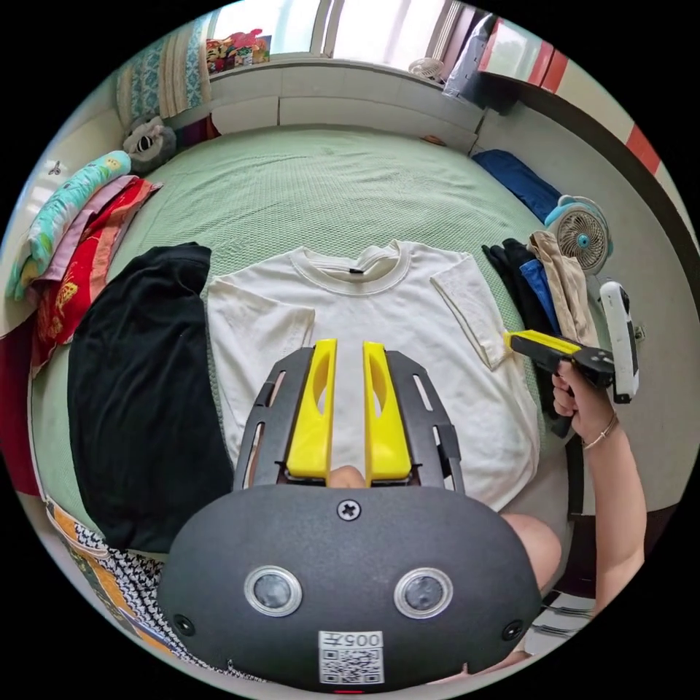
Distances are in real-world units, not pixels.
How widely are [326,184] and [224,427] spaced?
0.554 meters

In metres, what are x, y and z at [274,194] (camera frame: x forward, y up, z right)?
(0.368, 0.368, -0.182)

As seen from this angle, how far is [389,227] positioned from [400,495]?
438mm

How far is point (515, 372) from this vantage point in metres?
0.296

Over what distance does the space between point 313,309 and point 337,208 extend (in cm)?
26.4

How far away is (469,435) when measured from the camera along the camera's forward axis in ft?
0.831

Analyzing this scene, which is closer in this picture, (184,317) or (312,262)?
(184,317)

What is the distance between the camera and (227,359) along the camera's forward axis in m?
0.226

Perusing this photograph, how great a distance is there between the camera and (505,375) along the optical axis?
0.957 feet

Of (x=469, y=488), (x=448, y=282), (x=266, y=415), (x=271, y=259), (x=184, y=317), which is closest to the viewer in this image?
(x=266, y=415)

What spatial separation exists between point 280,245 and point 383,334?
0.761ft

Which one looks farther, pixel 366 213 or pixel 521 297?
pixel 366 213

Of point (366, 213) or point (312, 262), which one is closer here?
point (312, 262)

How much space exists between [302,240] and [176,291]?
22.1 centimetres

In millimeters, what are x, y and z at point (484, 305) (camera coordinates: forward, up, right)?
(329, 89, 243)

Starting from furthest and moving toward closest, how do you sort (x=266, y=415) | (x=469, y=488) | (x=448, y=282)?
(x=448, y=282)
(x=469, y=488)
(x=266, y=415)

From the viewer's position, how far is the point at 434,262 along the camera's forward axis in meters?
0.349

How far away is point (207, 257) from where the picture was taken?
23.0 cm

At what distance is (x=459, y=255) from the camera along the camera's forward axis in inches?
14.44

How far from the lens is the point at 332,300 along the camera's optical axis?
0.289m

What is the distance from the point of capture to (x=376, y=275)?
0.309 metres

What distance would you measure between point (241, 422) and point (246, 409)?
1.7 centimetres

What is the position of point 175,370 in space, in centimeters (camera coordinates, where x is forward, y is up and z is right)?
(18.4, -1.9, -20.6)
